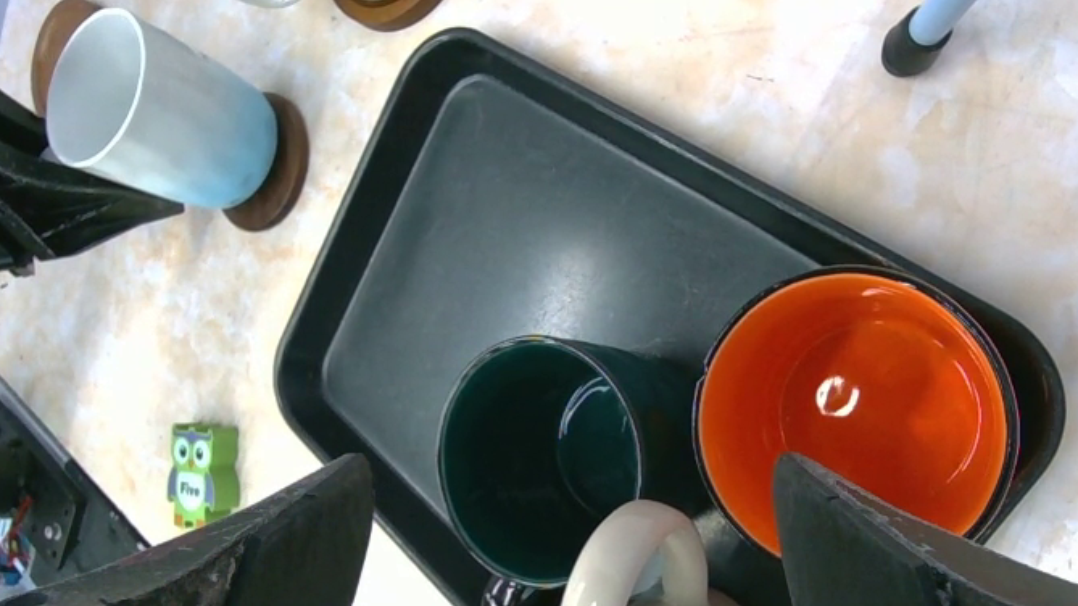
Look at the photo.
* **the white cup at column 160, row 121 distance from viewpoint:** 37 cm.
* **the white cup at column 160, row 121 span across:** 8 cm.
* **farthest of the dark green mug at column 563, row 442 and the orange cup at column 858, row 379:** The dark green mug.
